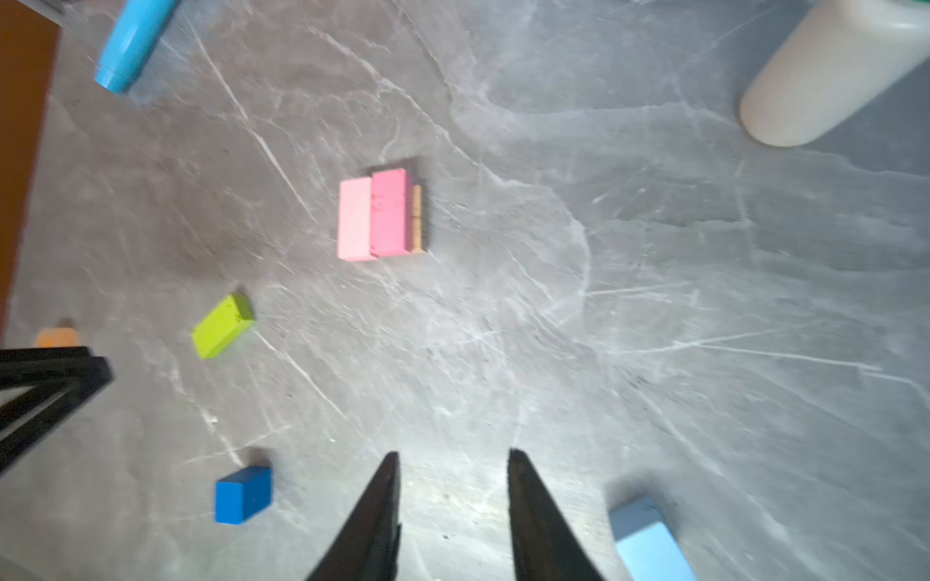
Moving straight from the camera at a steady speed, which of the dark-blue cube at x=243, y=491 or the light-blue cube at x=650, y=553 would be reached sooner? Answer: the light-blue cube
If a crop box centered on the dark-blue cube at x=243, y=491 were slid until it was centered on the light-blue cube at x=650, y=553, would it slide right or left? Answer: right
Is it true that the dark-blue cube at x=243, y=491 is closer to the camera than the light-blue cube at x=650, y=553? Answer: no
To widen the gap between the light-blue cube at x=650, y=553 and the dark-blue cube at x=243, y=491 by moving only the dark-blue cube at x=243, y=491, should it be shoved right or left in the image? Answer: left
